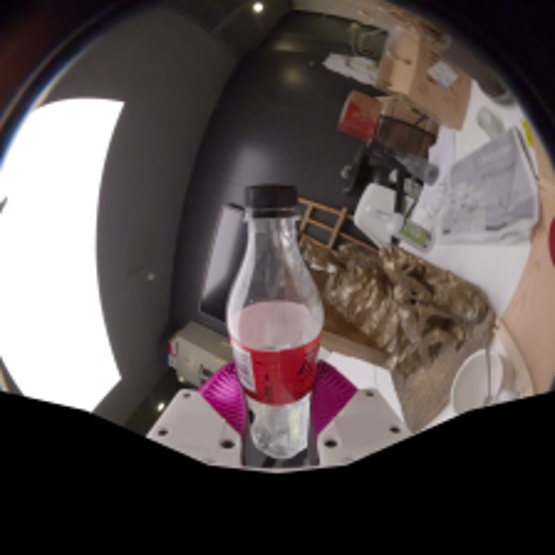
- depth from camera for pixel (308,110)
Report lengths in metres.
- 1.762 m.
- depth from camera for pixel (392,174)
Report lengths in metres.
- 1.469 m.
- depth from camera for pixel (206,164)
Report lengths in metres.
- 2.206 m.
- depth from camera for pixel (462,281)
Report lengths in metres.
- 0.296 m.
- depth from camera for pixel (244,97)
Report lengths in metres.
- 1.829 m.
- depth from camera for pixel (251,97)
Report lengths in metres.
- 1.818 m.
